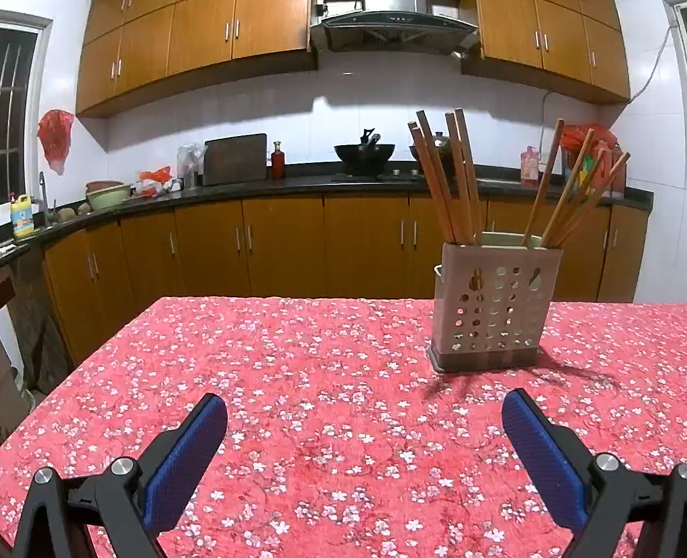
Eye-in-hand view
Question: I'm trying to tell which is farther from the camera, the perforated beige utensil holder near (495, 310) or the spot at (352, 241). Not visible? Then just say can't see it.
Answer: spot at (352, 241)

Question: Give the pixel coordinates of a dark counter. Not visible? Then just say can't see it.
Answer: (270, 186)

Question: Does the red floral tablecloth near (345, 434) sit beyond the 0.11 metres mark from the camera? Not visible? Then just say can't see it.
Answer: yes

